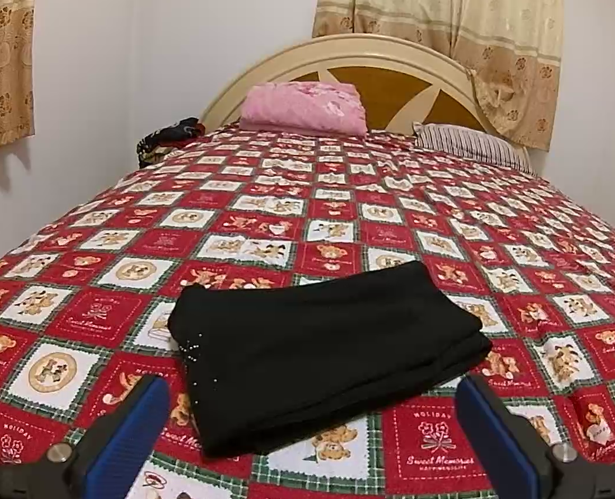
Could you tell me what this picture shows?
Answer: A folded black cloth lies on a bed with a red and white teddy-bear patterned cover, with a gripper's two blue and black fingers at the bottom edges and a curved headboard behind.
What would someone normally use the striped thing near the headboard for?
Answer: Resting the head while sleeping
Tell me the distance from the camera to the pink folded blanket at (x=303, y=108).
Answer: Approx. 5.0 ft
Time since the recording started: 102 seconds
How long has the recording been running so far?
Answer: 102 seconds
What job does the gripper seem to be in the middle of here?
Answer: It seems to be folding or handling a piece of black cloth on a bed.
